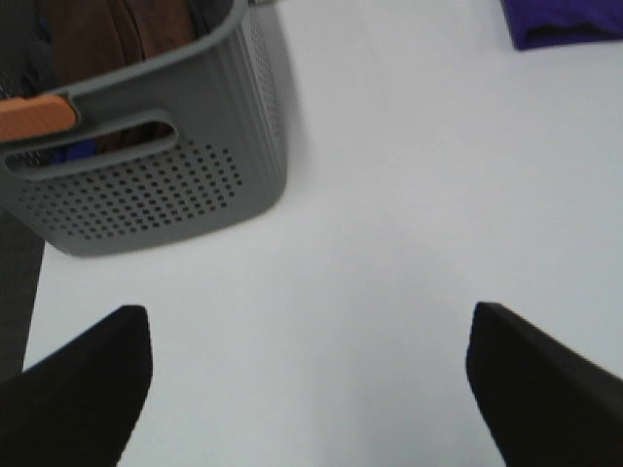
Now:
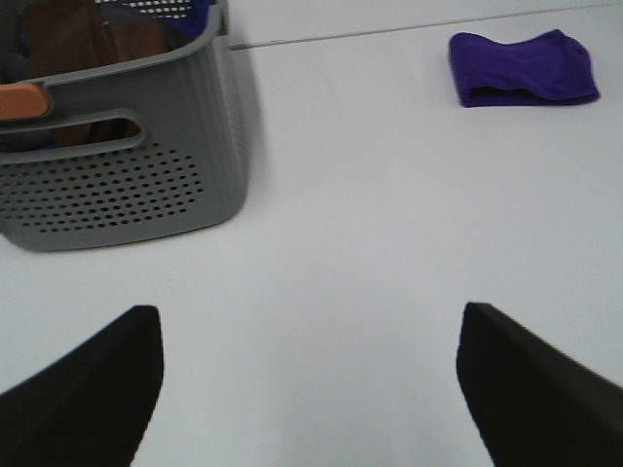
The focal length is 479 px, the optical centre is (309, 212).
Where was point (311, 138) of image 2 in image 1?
[350, 106]
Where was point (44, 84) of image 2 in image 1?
[69, 95]
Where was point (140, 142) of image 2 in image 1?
[175, 143]
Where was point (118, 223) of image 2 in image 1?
[160, 224]
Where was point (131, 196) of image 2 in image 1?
[171, 196]
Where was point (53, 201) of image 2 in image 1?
[93, 209]
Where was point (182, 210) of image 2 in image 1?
[223, 205]
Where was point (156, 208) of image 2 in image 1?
[196, 205]
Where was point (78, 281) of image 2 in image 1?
[129, 284]
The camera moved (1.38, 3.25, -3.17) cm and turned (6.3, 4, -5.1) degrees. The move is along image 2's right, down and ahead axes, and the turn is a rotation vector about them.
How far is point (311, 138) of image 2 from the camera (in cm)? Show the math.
In image 1: (350, 106)
Lens distortion: small
With the camera's turn undone = (350, 106) rotated by (-6.3, -4, 5.1) degrees = (323, 163)
Parallax in y = 163 - 138 = 25 px
Pixels from centre = 163 - 212 = -49 px
Depth = (focal length · move down - pixels from centre · move ahead) / parallax = (479 · 3.25 - (-49) · (-3.17)) / 25 = (1556.75 - 155.33) / 25 = 1401.42 / 25 = 56.1 cm
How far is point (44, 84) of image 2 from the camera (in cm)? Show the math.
In image 1: (69, 95)
Lens distortion: small
With the camera's turn undone = (69, 95) rotated by (-6.3, -4, 5.1) degrees = (41, 124)
Parallax in y = 124 - 84 = 40 px
Pixels from centre = 124 - 212 = -88 px
Depth = (focal length · move down - pixels from centre · move ahead) / parallax = (479 · 3.25 - (-88) · (-3.17)) / 40 = (1556.75 - 278.96) / 40 = 1277.79 / 40 = 31.9 cm
